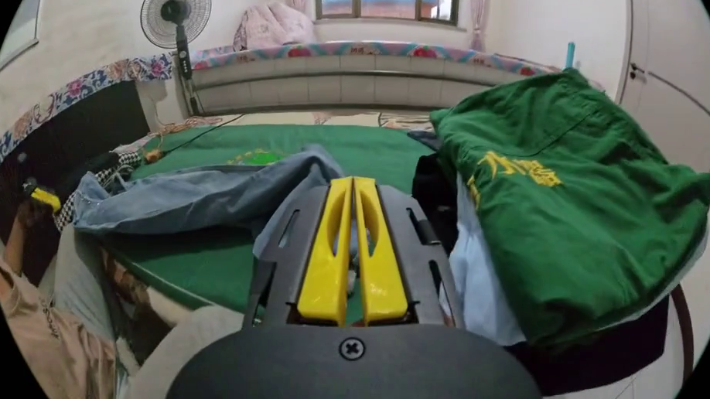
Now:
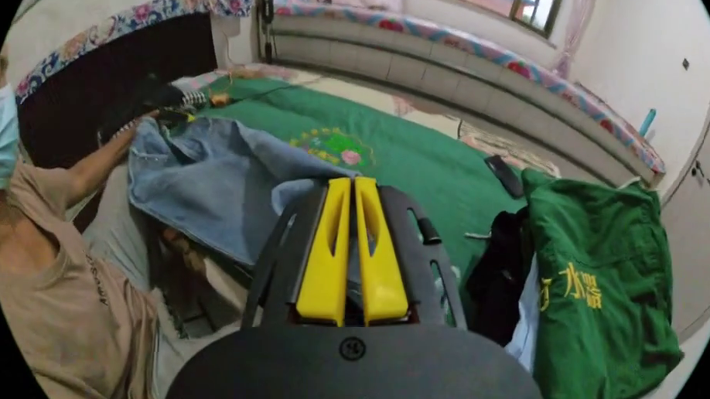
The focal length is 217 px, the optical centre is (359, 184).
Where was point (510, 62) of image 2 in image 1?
[415, 49]
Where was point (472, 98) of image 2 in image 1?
[392, 94]
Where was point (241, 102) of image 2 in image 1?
[172, 152]
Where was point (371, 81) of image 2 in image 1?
[295, 108]
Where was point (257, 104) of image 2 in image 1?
[187, 149]
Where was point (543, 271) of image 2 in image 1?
[465, 176]
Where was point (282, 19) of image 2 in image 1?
[202, 73]
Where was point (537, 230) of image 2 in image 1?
[448, 146]
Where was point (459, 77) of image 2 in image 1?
[373, 79]
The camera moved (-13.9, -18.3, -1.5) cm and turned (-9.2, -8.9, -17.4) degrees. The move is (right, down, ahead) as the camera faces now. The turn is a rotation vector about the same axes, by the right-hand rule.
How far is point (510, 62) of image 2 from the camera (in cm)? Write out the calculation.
In image 1: (415, 49)
Lens distortion: too large to triangulate
Estimated depth ≈ 133.3 cm
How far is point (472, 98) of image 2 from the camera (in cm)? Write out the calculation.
In image 1: (392, 94)
Lens distortion: too large to triangulate
Estimated depth ≈ 166.9 cm
